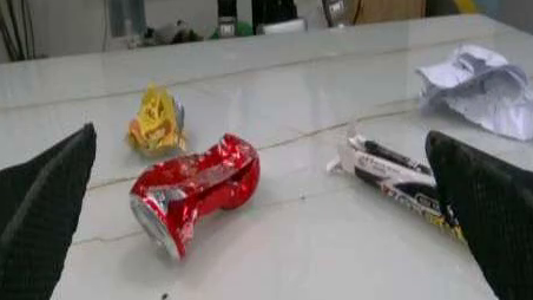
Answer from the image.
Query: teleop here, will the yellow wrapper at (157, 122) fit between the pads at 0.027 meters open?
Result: Nope
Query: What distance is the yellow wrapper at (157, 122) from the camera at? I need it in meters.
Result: 0.489 meters
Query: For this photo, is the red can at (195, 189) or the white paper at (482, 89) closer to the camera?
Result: The red can
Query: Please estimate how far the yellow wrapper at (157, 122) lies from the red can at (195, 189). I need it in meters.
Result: 0.191 meters
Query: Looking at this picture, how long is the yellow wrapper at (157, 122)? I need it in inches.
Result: 3.7 inches
